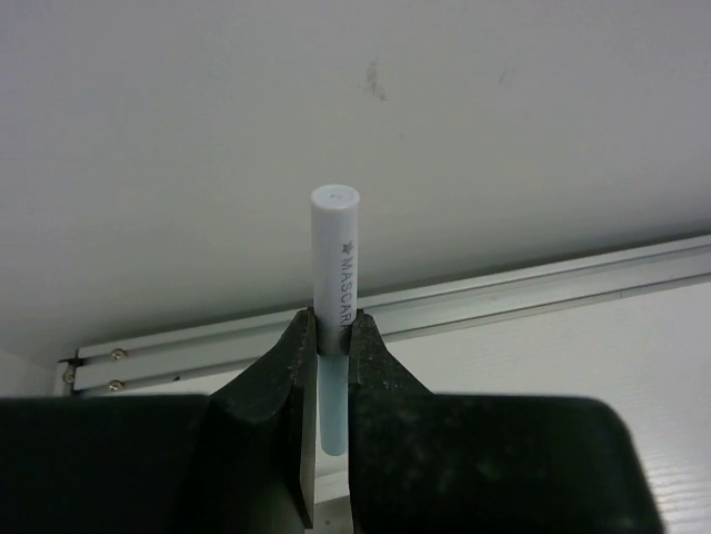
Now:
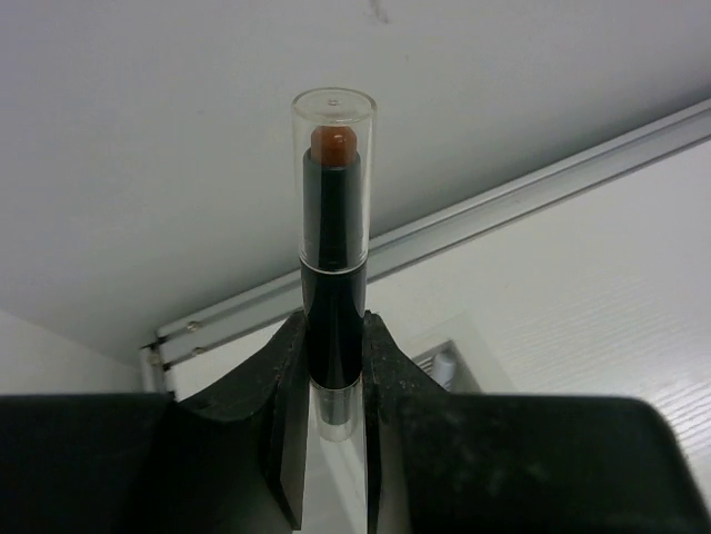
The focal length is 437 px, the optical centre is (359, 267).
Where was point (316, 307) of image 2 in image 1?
moved
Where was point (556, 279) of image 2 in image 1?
hidden
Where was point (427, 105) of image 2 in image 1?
[415, 186]
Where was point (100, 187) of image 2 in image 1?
[27, 202]
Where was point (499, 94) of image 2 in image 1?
[495, 190]
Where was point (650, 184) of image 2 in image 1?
[633, 314]
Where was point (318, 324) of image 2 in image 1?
on the gripper
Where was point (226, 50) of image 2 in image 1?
[192, 94]
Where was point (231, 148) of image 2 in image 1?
[187, 190]
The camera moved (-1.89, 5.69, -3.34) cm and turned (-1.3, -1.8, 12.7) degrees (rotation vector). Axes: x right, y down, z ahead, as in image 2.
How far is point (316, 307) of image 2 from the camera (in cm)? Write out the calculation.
In image 1: it moved, so can't triangulate
Estimated depth ≈ 11.5 cm
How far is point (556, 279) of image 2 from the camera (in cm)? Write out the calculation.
In image 1: hidden, so can't triangulate
Estimated depth ≈ 38.6 cm
